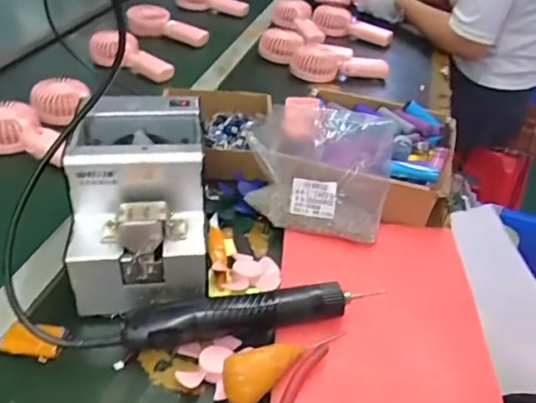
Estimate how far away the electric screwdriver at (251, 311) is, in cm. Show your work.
Opposite edges: (123, 326), (381, 293)
Actual size across the line of sight ≈ 24.2 cm
Apparent size = sqrt((381 - 123)^2 + (326 - 293)^2) = 260 px
Focal length ≈ 530 px
Distance from the camera = focal length * actual size / apparent size = 530 * 24.2 / 260 = 49.3 cm
